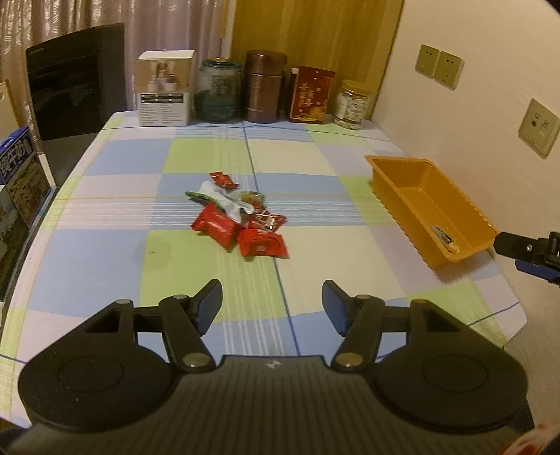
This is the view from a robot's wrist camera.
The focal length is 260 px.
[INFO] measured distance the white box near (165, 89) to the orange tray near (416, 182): 63.7 centimetres
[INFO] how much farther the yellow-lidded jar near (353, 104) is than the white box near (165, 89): 15.7 centimetres
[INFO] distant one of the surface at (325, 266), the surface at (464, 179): the surface at (464, 179)
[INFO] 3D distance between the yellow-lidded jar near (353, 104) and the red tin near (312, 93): 13.5 centimetres
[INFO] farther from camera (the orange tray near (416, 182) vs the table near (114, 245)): the orange tray
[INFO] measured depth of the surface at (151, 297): 28.2 centimetres
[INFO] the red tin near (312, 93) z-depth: 65.6 centimetres
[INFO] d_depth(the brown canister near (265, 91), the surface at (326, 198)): 14.9 centimetres
